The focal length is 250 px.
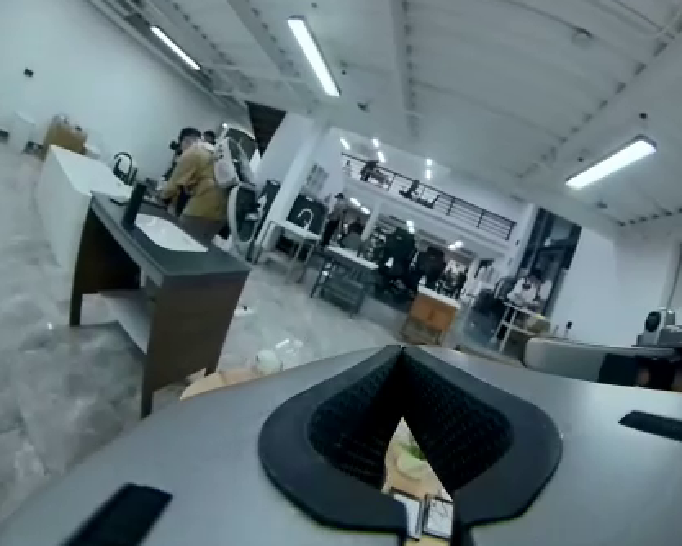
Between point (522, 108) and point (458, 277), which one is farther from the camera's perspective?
point (458, 277)

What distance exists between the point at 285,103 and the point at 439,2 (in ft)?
11.520

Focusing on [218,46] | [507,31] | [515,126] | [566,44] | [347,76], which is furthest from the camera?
[218,46]

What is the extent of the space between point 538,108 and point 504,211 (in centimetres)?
257.1

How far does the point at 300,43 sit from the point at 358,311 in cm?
336.6

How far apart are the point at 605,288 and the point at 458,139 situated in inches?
124.67

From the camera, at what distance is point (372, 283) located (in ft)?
11.906

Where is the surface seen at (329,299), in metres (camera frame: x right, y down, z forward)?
(-0.164, 0.381, 3.579)

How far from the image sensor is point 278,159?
13.469 ft

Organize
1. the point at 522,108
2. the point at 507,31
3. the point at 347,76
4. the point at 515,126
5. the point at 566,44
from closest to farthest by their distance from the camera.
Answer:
the point at 566,44
the point at 507,31
the point at 522,108
the point at 515,126
the point at 347,76

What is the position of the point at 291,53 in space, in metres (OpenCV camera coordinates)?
(-0.792, -2.791, 2.510)

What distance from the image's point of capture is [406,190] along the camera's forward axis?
404.5 centimetres

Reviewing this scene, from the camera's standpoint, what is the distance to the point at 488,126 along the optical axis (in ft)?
7.126

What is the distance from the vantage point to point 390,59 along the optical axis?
1.902 m

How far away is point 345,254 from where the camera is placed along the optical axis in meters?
3.430

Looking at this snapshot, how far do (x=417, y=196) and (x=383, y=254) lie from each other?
1205 mm

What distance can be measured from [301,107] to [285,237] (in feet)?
7.523

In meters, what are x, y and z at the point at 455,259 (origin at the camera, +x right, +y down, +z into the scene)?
(2.000, -0.202, 4.069)

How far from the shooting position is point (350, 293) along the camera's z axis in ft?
11.537

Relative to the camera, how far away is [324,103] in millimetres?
3638

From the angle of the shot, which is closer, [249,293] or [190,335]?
[190,335]

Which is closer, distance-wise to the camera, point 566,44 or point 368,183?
point 566,44

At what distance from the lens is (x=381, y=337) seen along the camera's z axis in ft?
9.976
